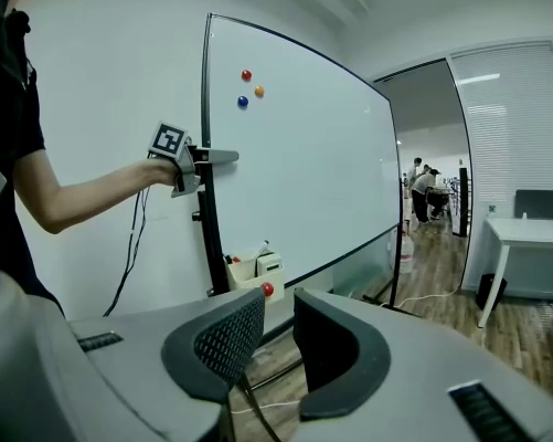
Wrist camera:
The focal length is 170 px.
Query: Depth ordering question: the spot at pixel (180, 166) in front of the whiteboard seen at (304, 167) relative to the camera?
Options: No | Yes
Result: Yes
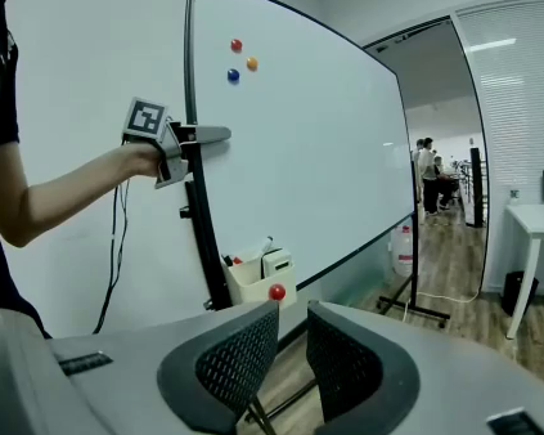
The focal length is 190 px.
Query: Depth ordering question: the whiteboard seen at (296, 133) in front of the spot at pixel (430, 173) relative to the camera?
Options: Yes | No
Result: Yes
